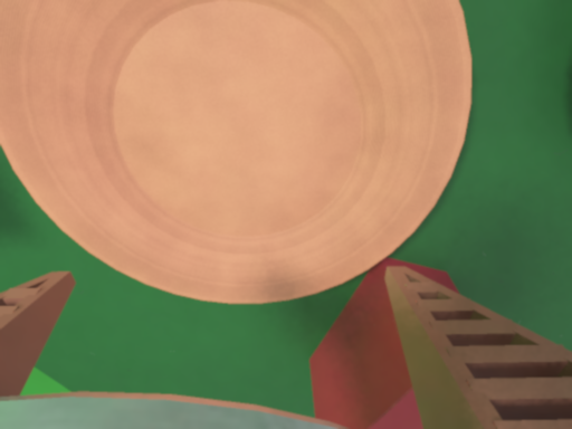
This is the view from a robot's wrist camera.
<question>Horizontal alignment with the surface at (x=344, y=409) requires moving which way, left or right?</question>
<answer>Right.</answer>
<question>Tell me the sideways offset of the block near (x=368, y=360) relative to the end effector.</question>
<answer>0.069 metres to the right.</answer>
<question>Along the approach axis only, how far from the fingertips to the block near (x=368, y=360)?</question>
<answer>0.059 metres.</answer>
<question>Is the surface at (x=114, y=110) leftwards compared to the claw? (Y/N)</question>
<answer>Y.</answer>
